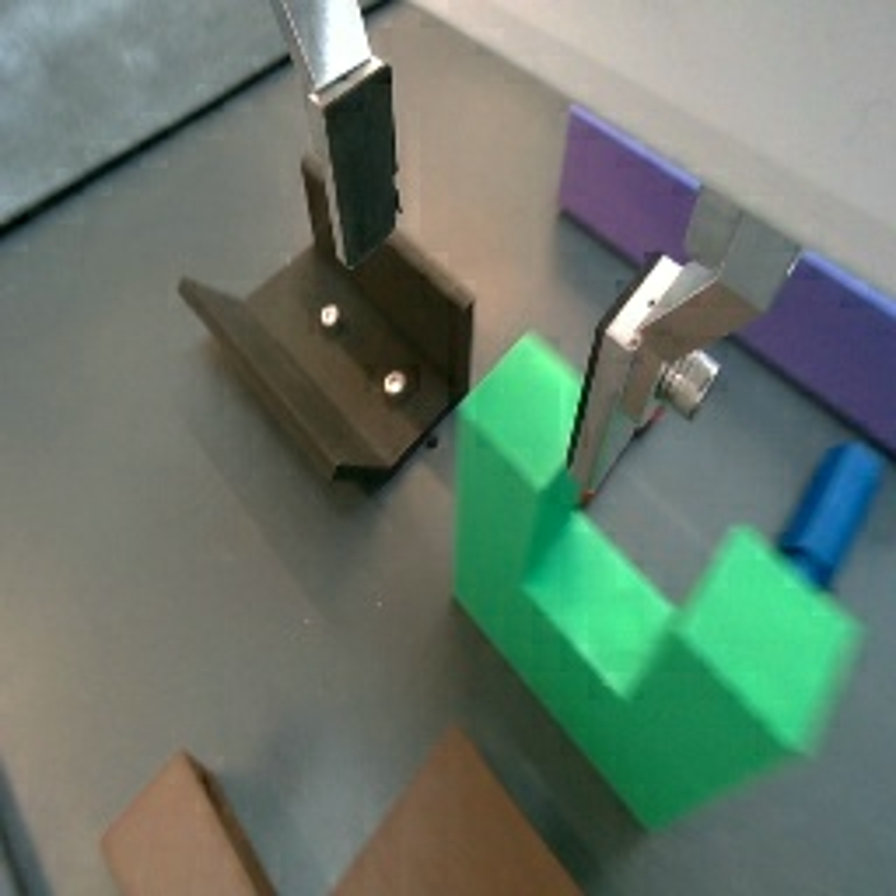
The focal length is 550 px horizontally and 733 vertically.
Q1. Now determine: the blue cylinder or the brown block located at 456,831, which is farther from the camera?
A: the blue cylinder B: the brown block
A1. A

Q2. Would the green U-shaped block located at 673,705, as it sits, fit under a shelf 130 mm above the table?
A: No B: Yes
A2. B

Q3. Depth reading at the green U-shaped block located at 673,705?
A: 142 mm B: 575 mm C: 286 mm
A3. A

